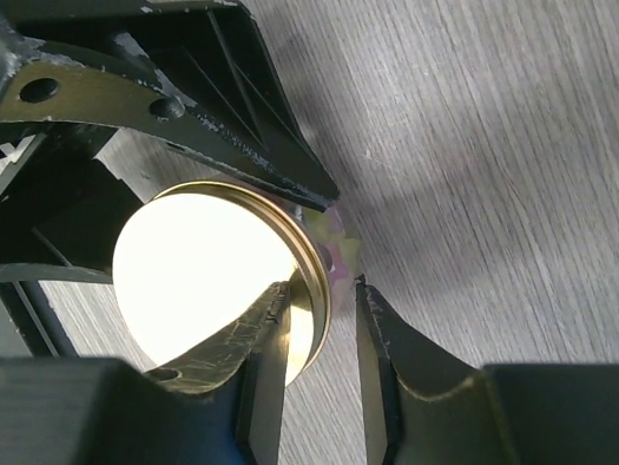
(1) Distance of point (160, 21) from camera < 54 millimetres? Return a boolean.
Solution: false
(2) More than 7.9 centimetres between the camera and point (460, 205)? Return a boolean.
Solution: true
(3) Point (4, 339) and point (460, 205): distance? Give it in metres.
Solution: 0.32 metres
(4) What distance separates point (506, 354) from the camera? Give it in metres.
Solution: 0.20 metres
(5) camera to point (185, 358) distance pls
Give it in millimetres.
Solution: 87 millimetres
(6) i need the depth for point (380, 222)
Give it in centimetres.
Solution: 20 centimetres
